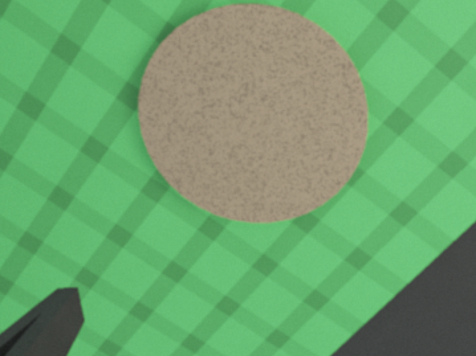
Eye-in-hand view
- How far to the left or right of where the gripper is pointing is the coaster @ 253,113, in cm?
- left 2.3 centimeters
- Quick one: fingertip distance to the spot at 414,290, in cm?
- approximately 14.8 centimeters
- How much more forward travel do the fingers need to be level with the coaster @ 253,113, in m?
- approximately 0.108 meters
